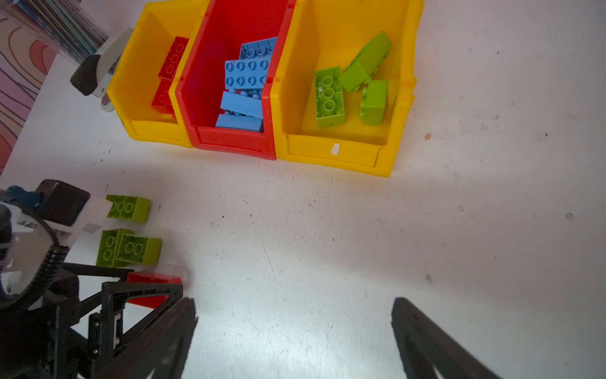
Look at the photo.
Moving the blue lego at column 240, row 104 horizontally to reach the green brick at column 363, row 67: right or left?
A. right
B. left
A

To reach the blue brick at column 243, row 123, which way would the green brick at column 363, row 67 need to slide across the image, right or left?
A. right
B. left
B

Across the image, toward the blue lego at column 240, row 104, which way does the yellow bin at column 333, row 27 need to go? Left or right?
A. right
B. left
B

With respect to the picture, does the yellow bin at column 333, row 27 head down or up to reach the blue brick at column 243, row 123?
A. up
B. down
B

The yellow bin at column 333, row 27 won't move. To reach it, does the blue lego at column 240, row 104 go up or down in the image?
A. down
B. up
B

